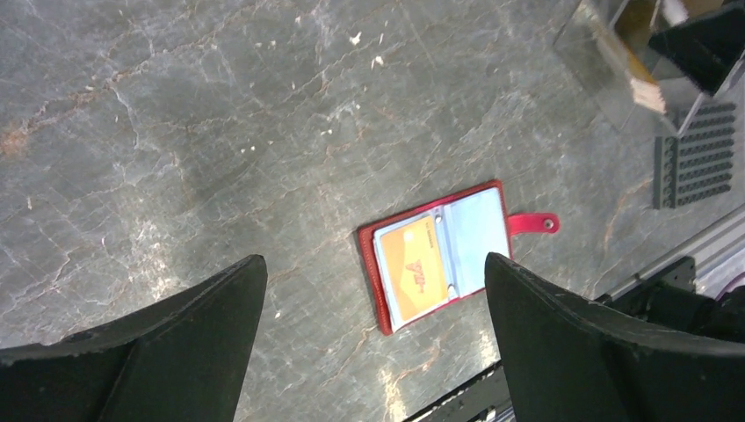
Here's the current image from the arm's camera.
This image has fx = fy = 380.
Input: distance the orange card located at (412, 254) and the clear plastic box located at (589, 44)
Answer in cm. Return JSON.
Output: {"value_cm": 30.3}
